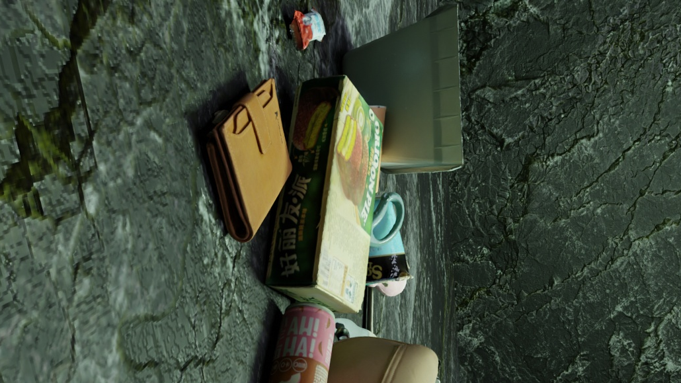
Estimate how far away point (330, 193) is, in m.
0.638
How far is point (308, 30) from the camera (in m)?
0.713
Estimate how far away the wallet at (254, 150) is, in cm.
54.8
